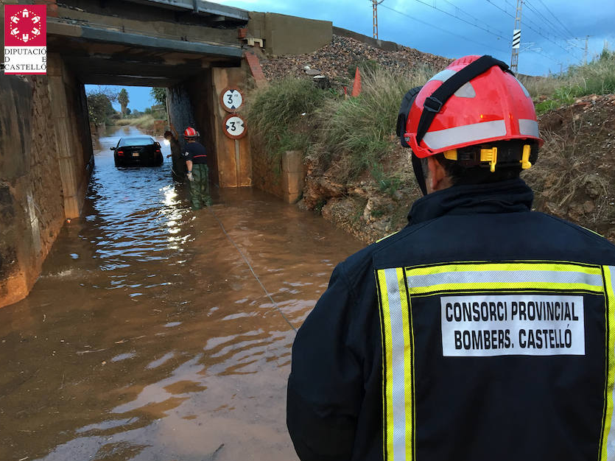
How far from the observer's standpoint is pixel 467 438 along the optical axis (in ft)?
3.59

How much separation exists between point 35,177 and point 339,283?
6.64 m

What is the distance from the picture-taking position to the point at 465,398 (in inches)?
41.5

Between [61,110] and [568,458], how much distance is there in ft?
34.3

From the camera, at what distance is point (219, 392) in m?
3.49

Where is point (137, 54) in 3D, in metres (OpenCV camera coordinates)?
(-4.17, -4.31, 11.07)

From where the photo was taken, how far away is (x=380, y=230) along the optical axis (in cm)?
690

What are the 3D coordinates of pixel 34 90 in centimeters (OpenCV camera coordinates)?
(-440, -226, 732)

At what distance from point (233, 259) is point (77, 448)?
381cm

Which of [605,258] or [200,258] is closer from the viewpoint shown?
[605,258]

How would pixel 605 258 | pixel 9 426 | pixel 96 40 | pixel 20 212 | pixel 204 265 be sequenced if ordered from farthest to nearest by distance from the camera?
pixel 96 40, pixel 204 265, pixel 20 212, pixel 9 426, pixel 605 258

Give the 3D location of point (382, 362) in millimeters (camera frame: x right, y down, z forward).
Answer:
(182, 320, 1084)

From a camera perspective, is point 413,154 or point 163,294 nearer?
point 413,154

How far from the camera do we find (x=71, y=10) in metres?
9.86

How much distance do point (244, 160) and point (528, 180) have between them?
856 cm

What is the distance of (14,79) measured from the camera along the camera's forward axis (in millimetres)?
5543

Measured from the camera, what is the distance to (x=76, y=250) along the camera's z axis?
23.8 ft

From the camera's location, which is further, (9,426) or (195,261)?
(195,261)

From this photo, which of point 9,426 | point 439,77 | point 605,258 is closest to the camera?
point 605,258

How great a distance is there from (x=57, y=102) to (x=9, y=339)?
21.2 feet

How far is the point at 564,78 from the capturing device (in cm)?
757

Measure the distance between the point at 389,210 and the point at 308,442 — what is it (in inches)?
236

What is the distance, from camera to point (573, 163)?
16.6 ft
